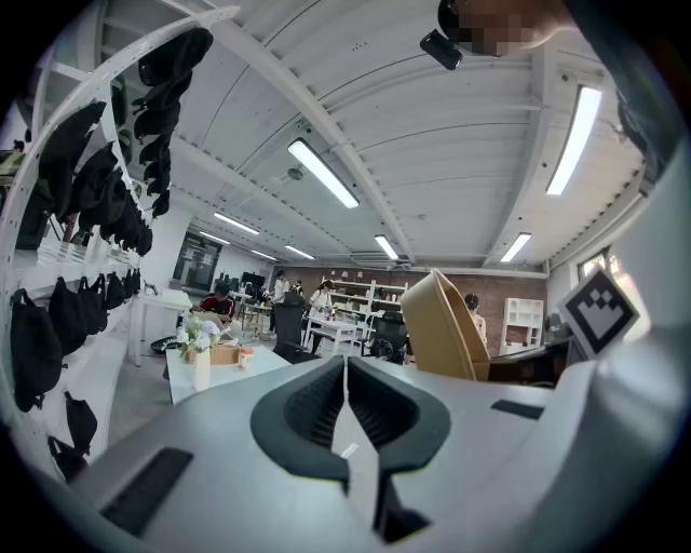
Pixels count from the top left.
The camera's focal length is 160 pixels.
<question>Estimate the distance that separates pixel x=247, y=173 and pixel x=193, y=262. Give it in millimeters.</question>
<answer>~3692mm</answer>
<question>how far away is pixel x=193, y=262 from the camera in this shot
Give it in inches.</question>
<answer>~156.6in</answer>
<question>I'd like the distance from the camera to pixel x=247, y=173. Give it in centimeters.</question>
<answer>~230.8cm</answer>
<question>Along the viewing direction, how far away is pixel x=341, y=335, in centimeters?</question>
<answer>~271.6cm</answer>
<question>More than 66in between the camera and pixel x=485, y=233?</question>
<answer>yes</answer>
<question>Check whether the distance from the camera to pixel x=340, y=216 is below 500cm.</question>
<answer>yes</answer>
